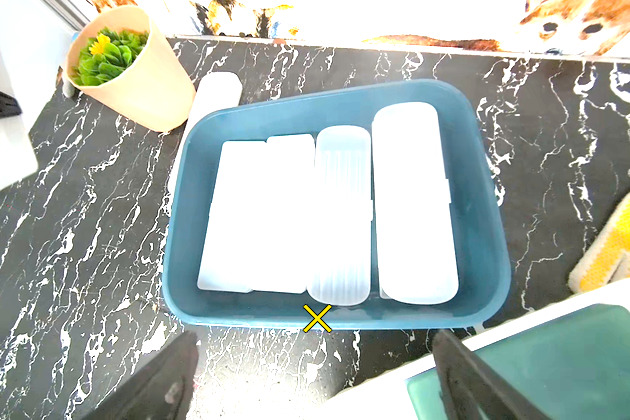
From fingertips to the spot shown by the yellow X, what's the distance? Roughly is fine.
6 in
